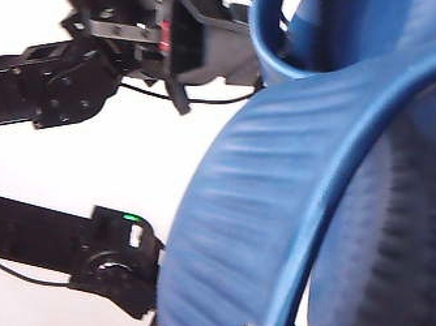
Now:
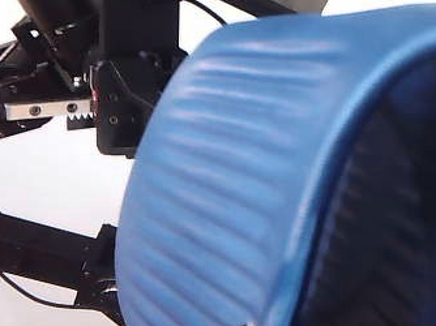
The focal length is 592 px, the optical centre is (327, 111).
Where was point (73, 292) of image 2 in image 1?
[69, 275]
